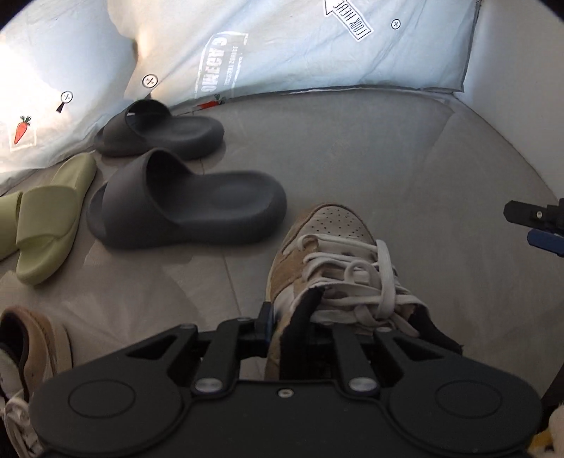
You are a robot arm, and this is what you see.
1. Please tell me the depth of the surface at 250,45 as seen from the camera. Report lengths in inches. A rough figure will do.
15 inches
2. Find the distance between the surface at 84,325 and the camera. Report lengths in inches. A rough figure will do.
9 inches
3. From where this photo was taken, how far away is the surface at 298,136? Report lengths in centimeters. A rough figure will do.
42 centimeters
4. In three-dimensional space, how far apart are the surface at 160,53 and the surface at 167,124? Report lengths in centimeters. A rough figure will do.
14 centimeters
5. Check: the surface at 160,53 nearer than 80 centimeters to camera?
yes
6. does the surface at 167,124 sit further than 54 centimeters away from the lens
no
